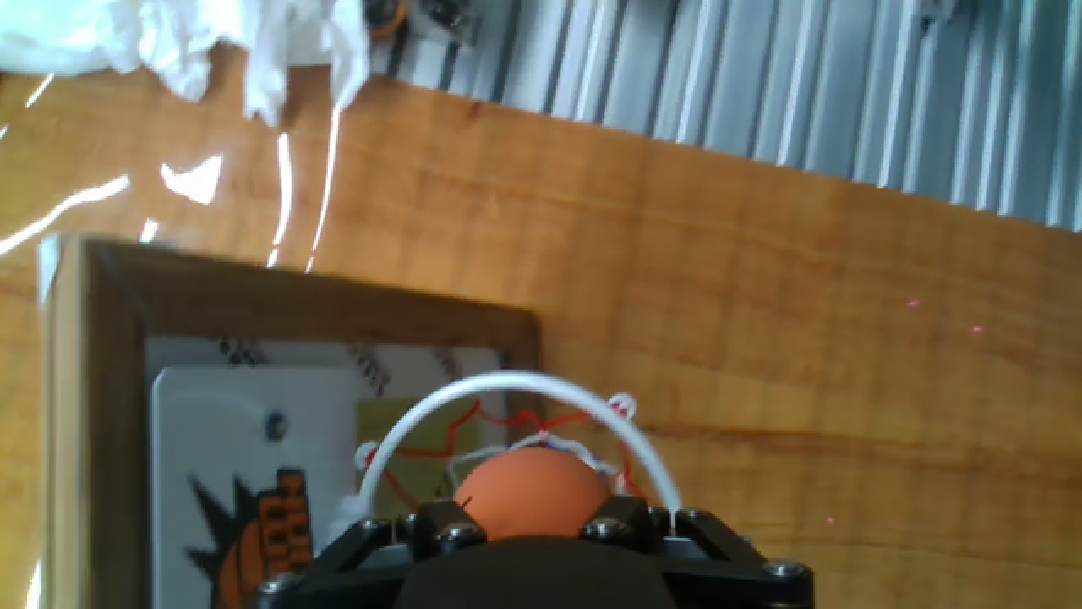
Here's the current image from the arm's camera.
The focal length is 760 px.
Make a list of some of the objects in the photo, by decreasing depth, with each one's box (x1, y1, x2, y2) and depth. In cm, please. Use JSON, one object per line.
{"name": "red string", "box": [384, 401, 646, 511], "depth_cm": 52.5}
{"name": "wooden box", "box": [41, 235, 539, 609], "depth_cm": 23.2}

